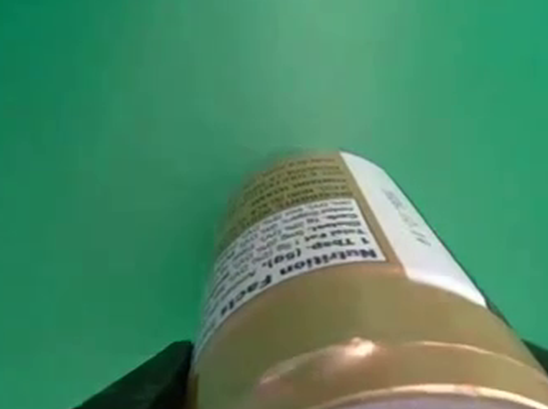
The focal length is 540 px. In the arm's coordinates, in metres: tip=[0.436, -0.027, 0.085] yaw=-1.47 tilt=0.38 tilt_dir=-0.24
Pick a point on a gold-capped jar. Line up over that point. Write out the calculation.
Gold-capped jar: at (361, 365)
Where the gripper would land: (342, 376)
Offset right in the picture: about -0.008 m (measured parallel to the ground, though from here the point appears right of the landing spot)
Offset up in the picture: about 0.009 m
Picture right, in the arm's axes = (cos(yaw), sin(yaw)) = (cos(-1.47), sin(-1.47)) = (0.101, -0.995)
Picture up, in the arm's axes = (-sin(yaw), cos(yaw)) = (0.995, 0.101)
Move = offset right * picture right + offset up * picture up = -0.008 * (0.101, -0.995) + 0.009 * (0.995, 0.101) = (0.008, 0.009) m
Goal = tip + move = (0.436, -0.027) + (0.008, 0.009) = (0.444, -0.018) m
Distance to move = sqrt(0.008^2 + 0.009^2) = 0.012 m
Lined up before the move (within 0.02 m)? 0.012 < 0.02, so yes
